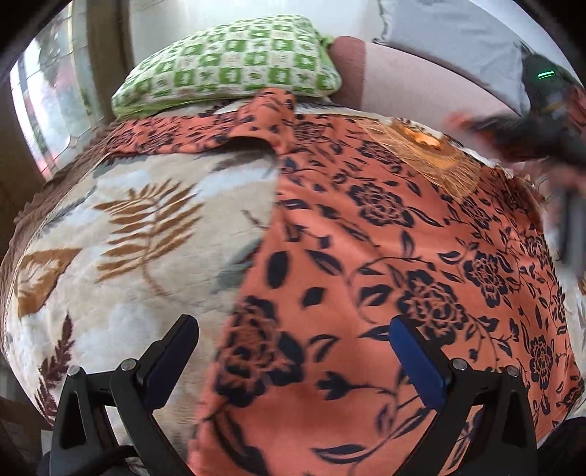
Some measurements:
The spot at pixel column 286, row 189 to the spot at pixel column 194, row 302, how far? Answer in cm. Round it. Return JSON.
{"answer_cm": 14}
Report the depth value at the spot at pixel column 324, row 391. Answer in cm. Round it. Return JSON.
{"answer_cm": 12}
What depth does the camera see the spot at pixel column 286, row 189 at? Answer in cm. Round it. Return JSON.
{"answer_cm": 22}
Is it the case that the spot at pixel column 194, row 302 lies farther from the camera than the spot at pixel column 122, row 181? Return JSON.
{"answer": false}
Would the spot at pixel column 310, row 167 be more than 11 cm from the camera in this shot? Return JSON.
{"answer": true}
the depth at the spot at pixel column 425, row 188? Answer in cm. Round it. Return JSON.
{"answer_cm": 27}
Give me the depth of the spot at pixel column 395, row 211. Answer in cm. Round it. Return JSON.
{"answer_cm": 23}
How long would a straight line from the spot at pixel column 425, row 188 to the spot at pixel column 324, row 391 be? Answer in cm. Round it. Return JSON.
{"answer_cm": 28}
